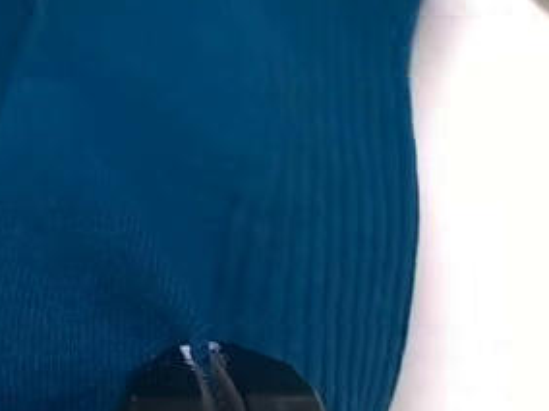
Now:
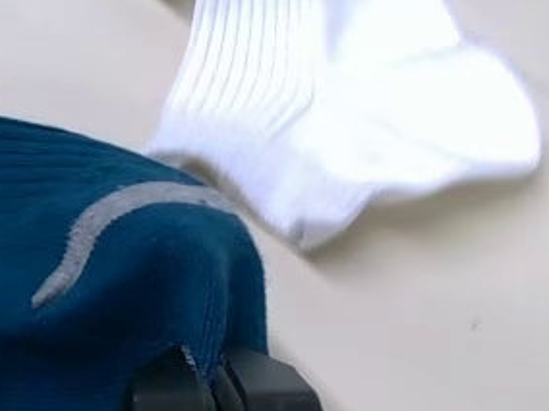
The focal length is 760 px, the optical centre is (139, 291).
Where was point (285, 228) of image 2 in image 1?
out of view
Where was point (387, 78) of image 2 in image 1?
out of view
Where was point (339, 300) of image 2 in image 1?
out of view
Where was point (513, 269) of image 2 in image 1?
out of view
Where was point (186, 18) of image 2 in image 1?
out of view
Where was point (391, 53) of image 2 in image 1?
out of view
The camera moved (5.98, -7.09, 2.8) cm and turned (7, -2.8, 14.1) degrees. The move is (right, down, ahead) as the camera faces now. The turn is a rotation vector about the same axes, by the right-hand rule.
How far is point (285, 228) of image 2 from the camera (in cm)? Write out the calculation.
Same point in image 1: out of view, so can't triangulate
Depth ≈ 17.5 cm
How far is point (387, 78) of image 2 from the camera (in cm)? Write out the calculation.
Same point in image 1: out of view, so can't triangulate
Depth ≈ 19.6 cm
